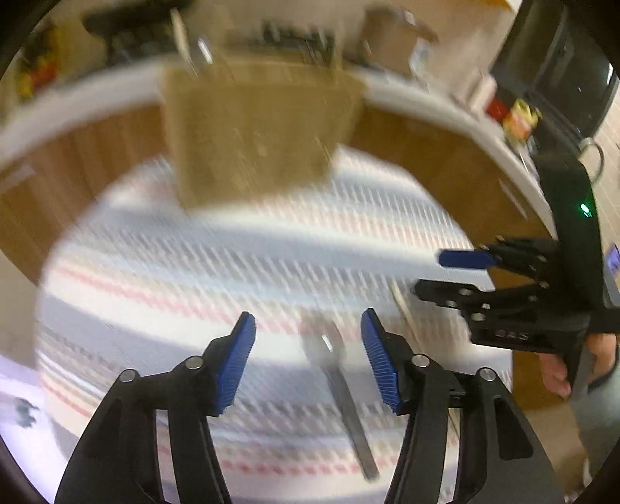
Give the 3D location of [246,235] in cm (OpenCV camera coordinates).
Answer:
(-6.6, -2.3, 24.1)

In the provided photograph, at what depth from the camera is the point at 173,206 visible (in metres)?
0.235

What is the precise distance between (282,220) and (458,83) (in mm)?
1294

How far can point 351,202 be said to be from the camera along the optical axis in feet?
0.999

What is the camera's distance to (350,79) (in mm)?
199

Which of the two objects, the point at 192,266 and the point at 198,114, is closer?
the point at 198,114

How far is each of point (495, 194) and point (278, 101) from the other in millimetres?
810

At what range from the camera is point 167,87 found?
0.373 feet

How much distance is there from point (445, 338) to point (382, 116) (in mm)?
491

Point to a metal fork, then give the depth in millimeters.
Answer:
(341, 388), 184 millimeters

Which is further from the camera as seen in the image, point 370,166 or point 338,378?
point 370,166

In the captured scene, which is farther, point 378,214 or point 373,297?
point 378,214

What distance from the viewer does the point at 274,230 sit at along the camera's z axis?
0.253m

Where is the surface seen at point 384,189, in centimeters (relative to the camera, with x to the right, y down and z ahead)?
(11.4, -10.3, 34.0)

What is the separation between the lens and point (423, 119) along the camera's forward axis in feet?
1.674

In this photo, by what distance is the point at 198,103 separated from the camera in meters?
0.132

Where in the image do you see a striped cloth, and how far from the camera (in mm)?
(194,279), 202 mm

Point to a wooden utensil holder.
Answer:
(256, 128)

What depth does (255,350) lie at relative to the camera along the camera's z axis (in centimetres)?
18.5

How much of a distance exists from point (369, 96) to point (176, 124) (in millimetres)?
424
